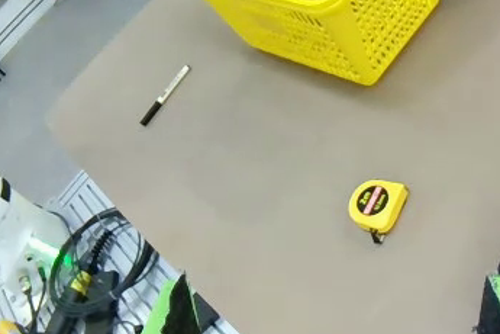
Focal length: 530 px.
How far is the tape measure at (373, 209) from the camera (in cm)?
60.1
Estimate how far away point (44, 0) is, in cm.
378.5
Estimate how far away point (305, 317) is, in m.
0.594
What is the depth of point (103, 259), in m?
0.811
